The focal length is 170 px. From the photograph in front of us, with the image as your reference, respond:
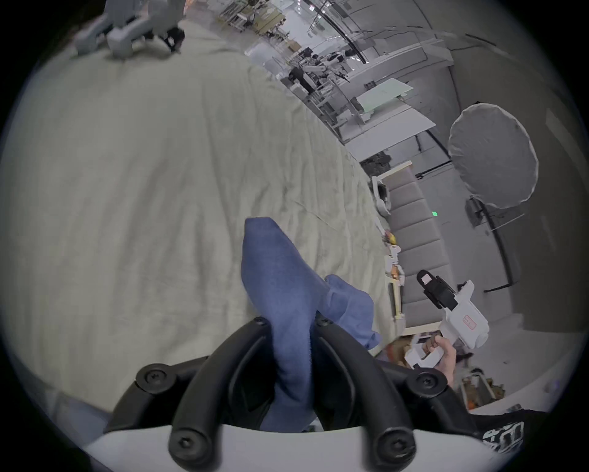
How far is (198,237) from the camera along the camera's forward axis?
18.1 cm

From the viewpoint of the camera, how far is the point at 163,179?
0.161 m

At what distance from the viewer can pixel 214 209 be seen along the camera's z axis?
0.697 feet

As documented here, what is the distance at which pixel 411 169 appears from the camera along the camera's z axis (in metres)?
1.108

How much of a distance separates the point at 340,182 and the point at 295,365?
66.9cm

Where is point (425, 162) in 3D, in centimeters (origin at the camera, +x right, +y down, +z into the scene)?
(580.6, -331.2, 584.9)

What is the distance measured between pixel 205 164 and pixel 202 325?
0.212 m

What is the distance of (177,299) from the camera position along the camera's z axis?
0.139 meters

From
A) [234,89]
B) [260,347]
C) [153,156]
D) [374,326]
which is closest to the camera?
[260,347]

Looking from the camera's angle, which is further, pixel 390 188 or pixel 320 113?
pixel 320 113

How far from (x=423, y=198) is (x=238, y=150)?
120.8 centimetres

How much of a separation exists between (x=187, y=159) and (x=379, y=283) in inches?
28.35

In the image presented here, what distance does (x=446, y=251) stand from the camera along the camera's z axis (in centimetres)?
78.0

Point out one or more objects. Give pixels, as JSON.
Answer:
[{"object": "blue cloth", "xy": [278, 275]}]

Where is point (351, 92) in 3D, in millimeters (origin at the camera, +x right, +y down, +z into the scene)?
(1678, -4222, 3785)

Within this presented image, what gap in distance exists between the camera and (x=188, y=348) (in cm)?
12.8

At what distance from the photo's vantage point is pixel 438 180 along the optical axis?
5.746 meters

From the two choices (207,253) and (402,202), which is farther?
(402,202)
